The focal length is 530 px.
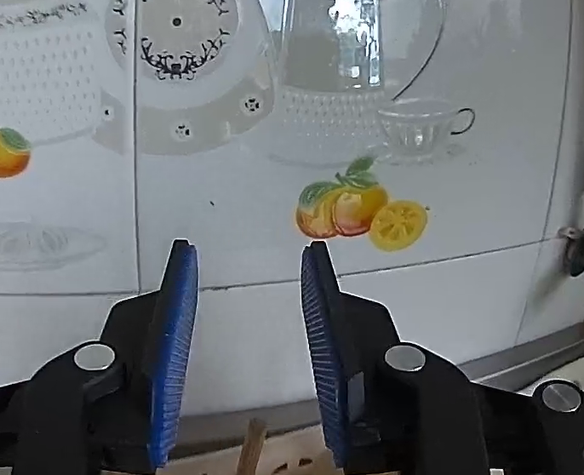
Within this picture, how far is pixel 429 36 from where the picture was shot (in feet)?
1.043

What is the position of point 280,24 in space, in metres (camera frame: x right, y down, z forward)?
(-0.006, -0.122, 0.283)

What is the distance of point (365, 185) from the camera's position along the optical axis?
34.3 cm

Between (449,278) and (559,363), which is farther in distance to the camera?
(559,363)

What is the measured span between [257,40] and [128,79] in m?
0.077

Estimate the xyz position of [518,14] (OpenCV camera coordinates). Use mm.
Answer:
(171, -155, 336)

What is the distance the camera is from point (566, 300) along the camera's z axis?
47.6cm

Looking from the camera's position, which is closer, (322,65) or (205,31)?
(205,31)

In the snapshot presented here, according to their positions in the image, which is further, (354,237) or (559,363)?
(559,363)

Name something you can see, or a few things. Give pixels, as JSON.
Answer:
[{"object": "stick", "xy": [244, 467]}]

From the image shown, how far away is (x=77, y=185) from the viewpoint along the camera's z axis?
28.2cm

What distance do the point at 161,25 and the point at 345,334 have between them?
0.227 meters

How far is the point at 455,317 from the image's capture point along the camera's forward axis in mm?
423

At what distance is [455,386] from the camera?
8.0cm

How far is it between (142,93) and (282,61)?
83 millimetres

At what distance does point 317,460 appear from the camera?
344 millimetres

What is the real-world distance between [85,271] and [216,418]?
0.499 feet

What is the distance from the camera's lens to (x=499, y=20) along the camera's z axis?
331 mm
